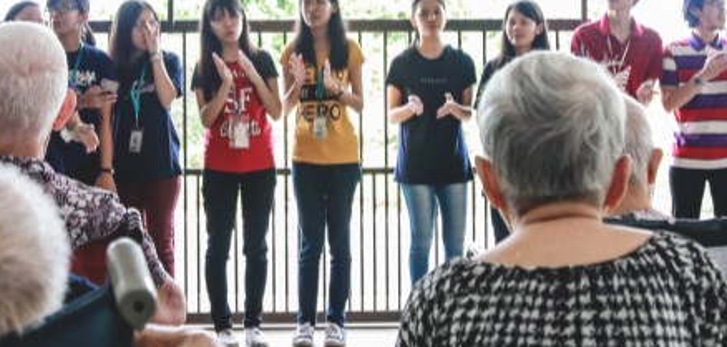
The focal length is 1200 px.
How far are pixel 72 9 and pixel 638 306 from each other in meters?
4.39

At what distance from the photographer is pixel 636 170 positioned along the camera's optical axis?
8.01 feet

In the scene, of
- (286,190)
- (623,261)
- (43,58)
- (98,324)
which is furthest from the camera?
(286,190)

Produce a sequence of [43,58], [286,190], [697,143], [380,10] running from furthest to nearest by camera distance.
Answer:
[380,10]
[286,190]
[697,143]
[43,58]

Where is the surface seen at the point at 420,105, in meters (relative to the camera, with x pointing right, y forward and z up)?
(0.27, 5.85, 0.33)

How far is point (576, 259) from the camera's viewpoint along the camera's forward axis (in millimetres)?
1540

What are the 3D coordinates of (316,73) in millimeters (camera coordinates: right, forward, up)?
(-233, 5822, 482)

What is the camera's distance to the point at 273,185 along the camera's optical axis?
5.82m

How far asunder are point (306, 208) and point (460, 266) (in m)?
4.26

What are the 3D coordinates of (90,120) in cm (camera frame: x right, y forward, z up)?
(-128, 555, 25)

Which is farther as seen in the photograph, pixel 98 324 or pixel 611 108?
pixel 611 108

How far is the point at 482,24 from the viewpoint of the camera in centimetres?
673

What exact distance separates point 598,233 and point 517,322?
0.19 m

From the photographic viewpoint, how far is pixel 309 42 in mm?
5857

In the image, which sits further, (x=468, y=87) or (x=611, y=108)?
(x=468, y=87)

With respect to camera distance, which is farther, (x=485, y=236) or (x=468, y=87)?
(x=485, y=236)

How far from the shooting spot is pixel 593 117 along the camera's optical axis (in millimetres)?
1637

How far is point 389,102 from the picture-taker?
598 cm

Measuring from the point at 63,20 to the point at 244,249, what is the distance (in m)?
1.37

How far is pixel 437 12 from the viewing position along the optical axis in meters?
5.94

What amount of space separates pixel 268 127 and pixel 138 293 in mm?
4699

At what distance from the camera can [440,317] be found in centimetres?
154

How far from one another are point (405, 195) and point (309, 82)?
0.73 m
